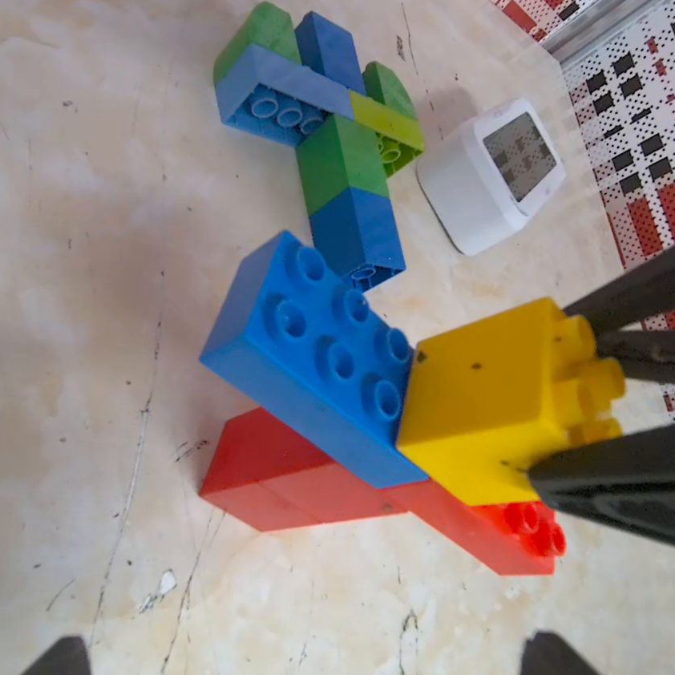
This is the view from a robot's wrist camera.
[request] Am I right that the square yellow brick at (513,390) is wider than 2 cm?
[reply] yes
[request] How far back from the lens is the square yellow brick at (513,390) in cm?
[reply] Around 11.7 cm.
